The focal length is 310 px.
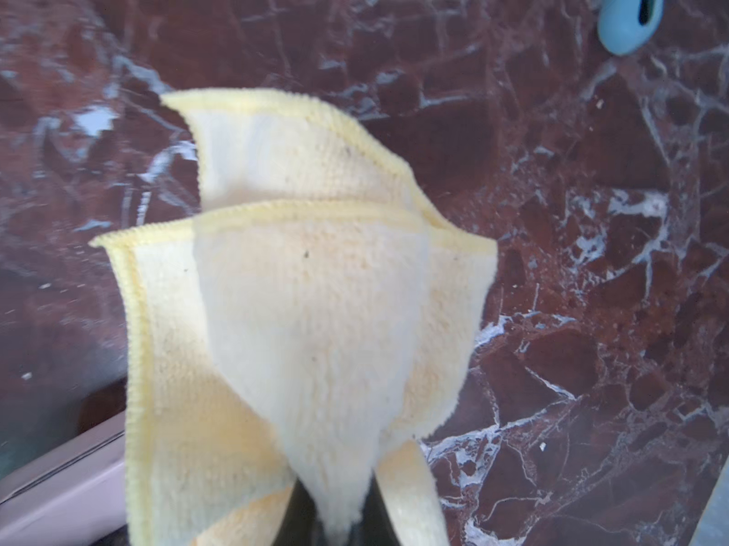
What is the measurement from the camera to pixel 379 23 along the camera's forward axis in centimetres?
19.1

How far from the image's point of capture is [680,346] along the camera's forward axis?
291 mm

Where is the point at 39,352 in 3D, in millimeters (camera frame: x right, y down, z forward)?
(-209, 48, 177)

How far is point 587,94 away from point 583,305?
14.4cm

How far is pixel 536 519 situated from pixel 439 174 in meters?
0.30

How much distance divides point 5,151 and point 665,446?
54.6cm

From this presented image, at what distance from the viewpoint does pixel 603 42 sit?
224mm

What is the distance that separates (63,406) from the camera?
18.5 cm

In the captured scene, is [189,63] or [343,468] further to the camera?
[189,63]

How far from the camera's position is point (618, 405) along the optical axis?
0.29m

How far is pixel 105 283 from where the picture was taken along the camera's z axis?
0.18 meters

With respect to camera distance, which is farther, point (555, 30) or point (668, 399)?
point (668, 399)

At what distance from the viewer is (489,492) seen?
276 mm

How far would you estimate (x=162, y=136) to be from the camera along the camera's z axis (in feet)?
0.57

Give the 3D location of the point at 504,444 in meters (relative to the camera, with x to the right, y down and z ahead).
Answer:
(0.115, 0.134, 0.270)

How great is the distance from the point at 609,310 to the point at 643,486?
0.17 meters

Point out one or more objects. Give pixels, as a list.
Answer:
- yellow cloth [308,307]

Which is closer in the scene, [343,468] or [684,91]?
[343,468]
